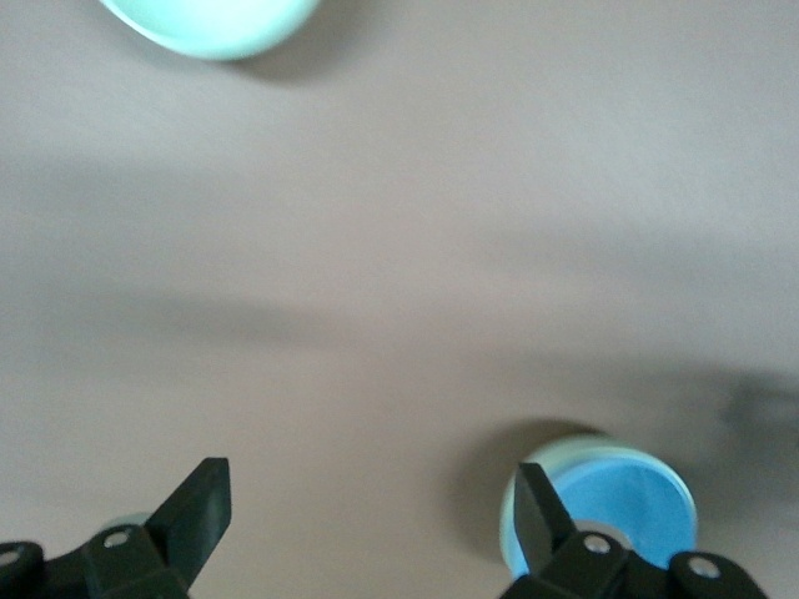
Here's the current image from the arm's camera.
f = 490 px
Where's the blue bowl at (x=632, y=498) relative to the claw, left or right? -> right
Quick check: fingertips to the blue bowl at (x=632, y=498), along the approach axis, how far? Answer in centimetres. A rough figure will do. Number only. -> 17
